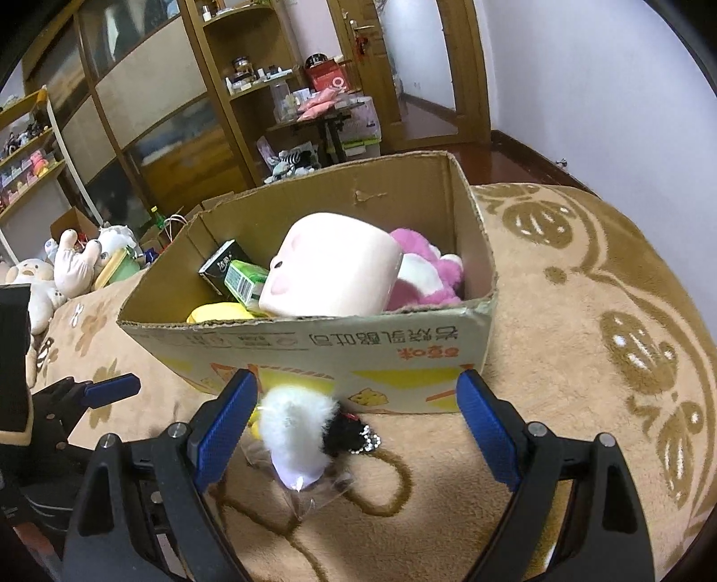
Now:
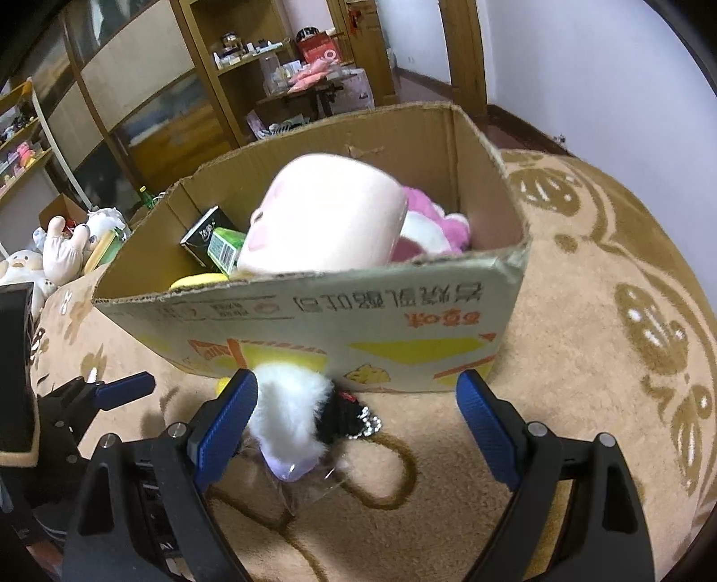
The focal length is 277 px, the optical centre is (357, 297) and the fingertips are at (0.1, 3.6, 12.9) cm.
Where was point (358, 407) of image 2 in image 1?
[360, 425]
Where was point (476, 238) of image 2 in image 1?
[466, 278]
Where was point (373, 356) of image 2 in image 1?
[372, 382]
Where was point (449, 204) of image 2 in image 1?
[445, 244]
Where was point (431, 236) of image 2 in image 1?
[426, 276]
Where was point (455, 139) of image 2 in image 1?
[451, 182]
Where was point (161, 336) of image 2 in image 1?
[185, 359]
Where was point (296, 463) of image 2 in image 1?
[304, 474]
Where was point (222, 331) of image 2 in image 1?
[243, 358]
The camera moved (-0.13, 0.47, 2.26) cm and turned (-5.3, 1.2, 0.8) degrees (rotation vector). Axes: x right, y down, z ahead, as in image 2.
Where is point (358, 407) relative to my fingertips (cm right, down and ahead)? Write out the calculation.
In image 1: (360, 425)
Lens distortion: too large to triangulate
Depth ≈ 14.1 cm
Right of the camera ≈ 0.1 cm
Down from the camera ≈ 5.9 cm
From the fingertips = (right, down, depth) - fingertips = (0.1, 5.9, 14.1) - (0.1, 3.6, 12.9) = (0.0, 2.3, 1.2) cm
Between the fingers? no
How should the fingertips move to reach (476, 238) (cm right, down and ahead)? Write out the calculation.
In image 1: (466, 278)
Lens distortion: too large to triangulate
Depth ≈ 14.7 cm
Right of the camera ≈ 6.8 cm
Down from the camera ≈ -3.4 cm
From the fingertips = (right, down, depth) - fingertips = (6.8, -3.4, 14.7) - (0.1, 3.6, 12.9) = (6.7, -7.0, 1.8) cm
Between the fingers? no
